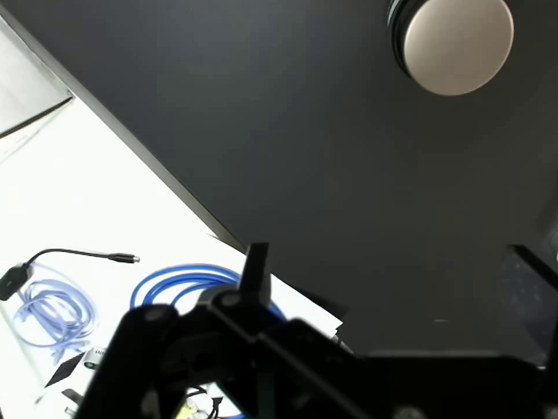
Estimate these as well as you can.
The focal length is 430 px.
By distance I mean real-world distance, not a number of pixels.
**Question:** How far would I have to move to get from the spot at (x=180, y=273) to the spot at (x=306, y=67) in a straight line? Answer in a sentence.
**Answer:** From the spot at (x=180, y=273) to the spot at (x=306, y=67) it is 0.282 m.

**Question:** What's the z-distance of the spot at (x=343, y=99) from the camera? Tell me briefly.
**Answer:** The spot at (x=343, y=99) is at a depth of 0.360 m.

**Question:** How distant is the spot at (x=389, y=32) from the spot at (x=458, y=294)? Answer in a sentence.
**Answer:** Measured in 3D, the distance from the spot at (x=458, y=294) to the spot at (x=389, y=32) is 0.287 m.

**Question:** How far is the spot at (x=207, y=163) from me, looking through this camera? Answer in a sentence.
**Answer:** As far as I can tell, the spot at (x=207, y=163) is 0.419 m from the camera.

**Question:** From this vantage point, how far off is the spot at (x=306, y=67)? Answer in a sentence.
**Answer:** The distance from the camera to the spot at (x=306, y=67) is 0.351 m.

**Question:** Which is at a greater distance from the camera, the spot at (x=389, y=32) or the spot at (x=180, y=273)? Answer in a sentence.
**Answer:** Of the spot at (x=389, y=32) and the spot at (x=180, y=273), the camera is farther from the spot at (x=180, y=273).

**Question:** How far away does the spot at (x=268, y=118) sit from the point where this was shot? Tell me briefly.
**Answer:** The spot at (x=268, y=118) sits 0.382 m from the camera.

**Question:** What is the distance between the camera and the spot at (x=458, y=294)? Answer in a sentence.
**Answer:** The camera sees the spot at (x=458, y=294) at a depth of 0.456 m.

